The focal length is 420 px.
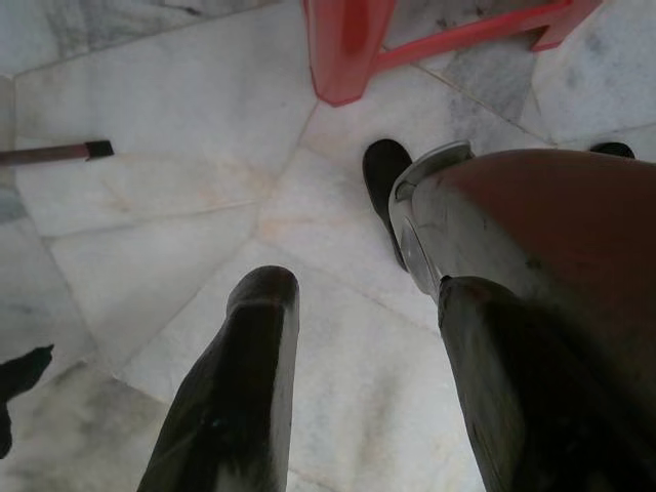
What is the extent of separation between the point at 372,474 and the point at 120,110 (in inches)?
26.99

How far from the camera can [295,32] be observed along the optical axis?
22.20 inches

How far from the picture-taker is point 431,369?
0.64 meters

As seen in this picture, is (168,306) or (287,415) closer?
(287,415)

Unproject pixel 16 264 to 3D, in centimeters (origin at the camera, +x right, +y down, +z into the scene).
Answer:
(-48.8, 3.0, 64.1)

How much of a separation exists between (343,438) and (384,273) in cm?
28.0

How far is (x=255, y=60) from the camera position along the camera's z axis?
57.3cm

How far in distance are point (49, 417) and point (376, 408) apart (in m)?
0.54

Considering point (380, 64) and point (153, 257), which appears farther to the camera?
point (153, 257)

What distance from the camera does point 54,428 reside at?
0.69 meters

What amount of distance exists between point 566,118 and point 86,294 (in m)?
0.76

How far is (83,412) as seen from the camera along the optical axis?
68.0 centimetres

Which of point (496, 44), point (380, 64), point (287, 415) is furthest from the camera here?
point (496, 44)

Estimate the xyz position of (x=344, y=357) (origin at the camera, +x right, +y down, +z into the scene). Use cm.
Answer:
(2.3, 17.3, 64.3)

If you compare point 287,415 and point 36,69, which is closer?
point 287,415

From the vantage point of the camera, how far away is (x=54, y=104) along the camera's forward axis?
0.60 metres

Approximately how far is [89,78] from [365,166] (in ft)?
1.36

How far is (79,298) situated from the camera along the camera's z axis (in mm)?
645

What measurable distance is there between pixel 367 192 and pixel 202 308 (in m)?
0.31

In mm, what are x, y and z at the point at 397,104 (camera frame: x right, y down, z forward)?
(94, -199, 577)

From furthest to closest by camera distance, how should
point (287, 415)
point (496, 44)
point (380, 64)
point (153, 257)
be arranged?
point (153, 257), point (496, 44), point (380, 64), point (287, 415)

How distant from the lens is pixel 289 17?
0.56 meters

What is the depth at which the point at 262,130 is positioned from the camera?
1.935ft
